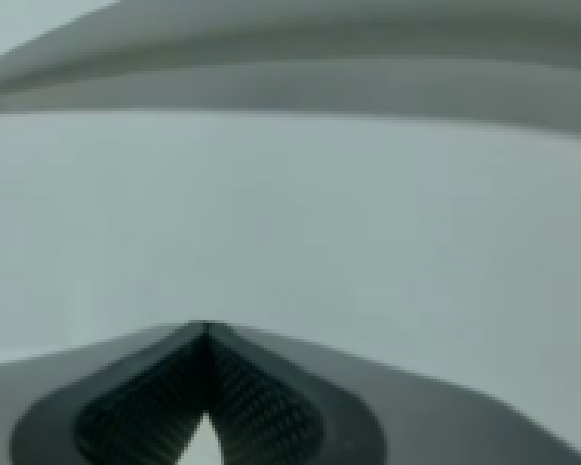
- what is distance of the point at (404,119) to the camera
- Approx. 16.5 inches.
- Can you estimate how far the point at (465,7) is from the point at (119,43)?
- Approx. 28.4 inches.
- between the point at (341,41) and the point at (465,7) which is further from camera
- The point at (341,41).
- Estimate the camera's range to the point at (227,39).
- Approx. 20.6 inches.
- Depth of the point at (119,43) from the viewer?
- Approx. 22.6 inches.
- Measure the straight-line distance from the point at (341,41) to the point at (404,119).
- Approx. 6.8 inches.
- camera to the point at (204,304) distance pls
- Approx. 19.2 inches.
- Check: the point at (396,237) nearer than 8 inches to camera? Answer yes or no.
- No.
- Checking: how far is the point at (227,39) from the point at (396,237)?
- Approx. 18.7 inches.
